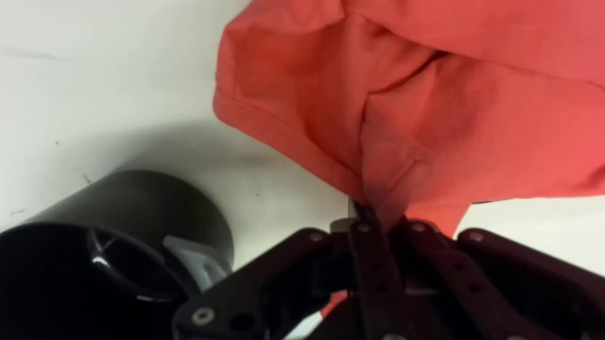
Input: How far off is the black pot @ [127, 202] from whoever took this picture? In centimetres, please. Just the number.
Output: 17.1
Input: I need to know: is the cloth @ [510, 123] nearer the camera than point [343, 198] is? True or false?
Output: true
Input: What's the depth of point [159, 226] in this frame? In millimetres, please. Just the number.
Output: 164
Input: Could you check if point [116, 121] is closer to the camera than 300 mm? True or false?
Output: true
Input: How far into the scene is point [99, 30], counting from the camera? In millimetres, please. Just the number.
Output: 194
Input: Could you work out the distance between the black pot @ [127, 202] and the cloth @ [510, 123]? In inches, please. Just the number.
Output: 7.5
